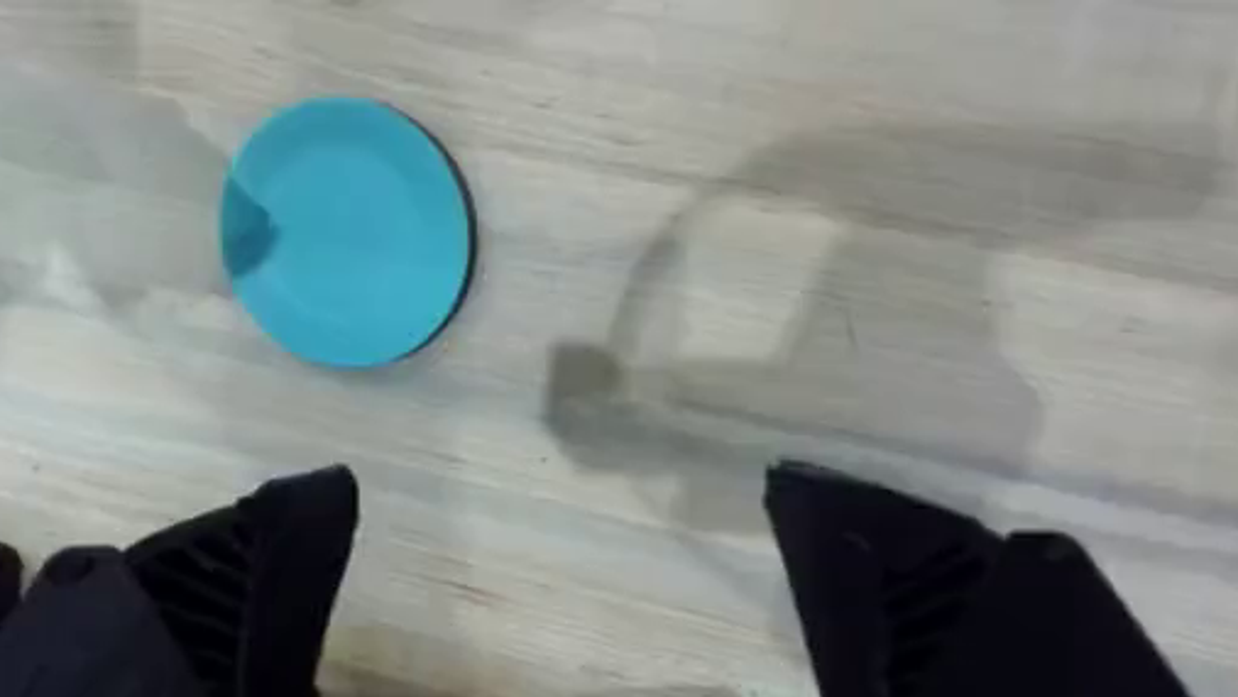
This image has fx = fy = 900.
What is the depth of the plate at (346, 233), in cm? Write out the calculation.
True size ≈ 11.3 cm
Edges: (347, 99), (347, 365)
Size in the image = 365 - 99 = 266 px
Distance = focal length · true size / size in the image = 900 · 11.3 / 266 = 38.2 cm
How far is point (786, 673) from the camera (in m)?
0.405
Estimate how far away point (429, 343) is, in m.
0.400
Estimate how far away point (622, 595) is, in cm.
41.1
